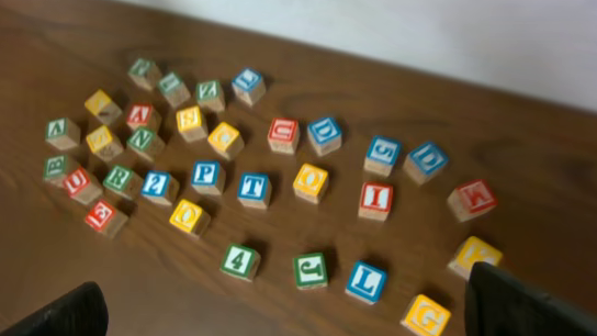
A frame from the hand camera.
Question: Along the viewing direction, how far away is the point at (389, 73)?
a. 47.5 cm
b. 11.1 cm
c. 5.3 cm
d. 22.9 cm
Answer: a

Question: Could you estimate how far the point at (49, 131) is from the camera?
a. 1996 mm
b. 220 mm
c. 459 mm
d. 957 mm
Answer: c

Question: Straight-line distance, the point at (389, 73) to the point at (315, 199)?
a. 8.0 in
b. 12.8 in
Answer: a

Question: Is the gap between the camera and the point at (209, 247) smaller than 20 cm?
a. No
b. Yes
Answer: a

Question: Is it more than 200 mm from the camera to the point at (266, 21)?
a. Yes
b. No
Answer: a

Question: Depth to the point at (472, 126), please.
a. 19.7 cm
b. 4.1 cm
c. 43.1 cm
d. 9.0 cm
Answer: c

